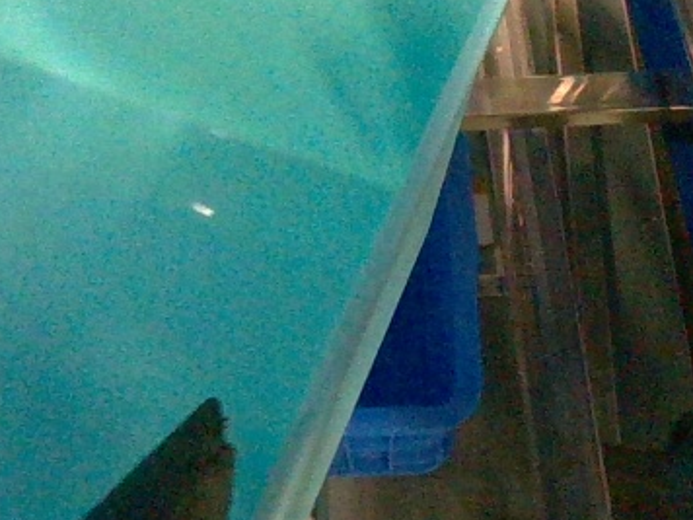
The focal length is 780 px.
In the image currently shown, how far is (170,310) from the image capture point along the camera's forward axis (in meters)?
0.241

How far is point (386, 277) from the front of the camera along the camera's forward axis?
0.446ft

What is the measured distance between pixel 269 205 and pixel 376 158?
3.8 centimetres

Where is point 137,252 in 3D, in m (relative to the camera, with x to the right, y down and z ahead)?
(-0.063, -0.002, 0.241)

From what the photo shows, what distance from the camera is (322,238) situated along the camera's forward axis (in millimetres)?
254

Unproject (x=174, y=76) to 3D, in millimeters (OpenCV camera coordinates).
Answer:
(-52, -55, 237)

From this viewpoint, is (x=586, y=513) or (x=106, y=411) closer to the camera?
(x=106, y=411)

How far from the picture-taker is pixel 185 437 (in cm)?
9.1

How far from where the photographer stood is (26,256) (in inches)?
9.41

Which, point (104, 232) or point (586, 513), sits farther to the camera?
point (586, 513)

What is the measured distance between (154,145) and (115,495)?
18.4cm

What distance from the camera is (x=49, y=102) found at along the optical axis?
0.814 feet

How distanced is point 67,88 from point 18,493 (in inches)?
4.85

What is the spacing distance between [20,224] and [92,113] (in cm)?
4.1

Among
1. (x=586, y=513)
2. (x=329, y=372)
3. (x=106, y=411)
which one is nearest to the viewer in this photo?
(x=329, y=372)

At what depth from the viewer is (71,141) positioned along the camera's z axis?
0.245m

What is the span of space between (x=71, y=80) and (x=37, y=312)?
74mm

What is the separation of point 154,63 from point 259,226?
0.194 ft

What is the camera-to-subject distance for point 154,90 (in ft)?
0.796

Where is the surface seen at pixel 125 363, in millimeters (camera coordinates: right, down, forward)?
(-64, 30, 232)

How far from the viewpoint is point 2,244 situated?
240 millimetres

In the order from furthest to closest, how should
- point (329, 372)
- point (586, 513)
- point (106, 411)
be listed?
point (586, 513) > point (106, 411) > point (329, 372)

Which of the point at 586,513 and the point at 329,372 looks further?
the point at 586,513
